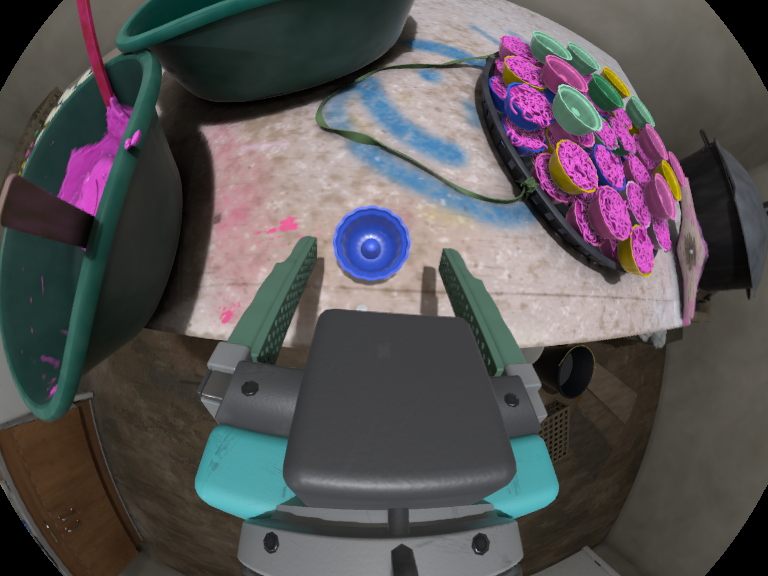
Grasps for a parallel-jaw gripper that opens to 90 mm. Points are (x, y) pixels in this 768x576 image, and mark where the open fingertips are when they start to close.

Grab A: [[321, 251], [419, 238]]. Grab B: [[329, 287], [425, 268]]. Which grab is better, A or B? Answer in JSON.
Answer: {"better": "A", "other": "blocked"}

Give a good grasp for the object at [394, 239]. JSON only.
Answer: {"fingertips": [[323, 242], [418, 254]]}

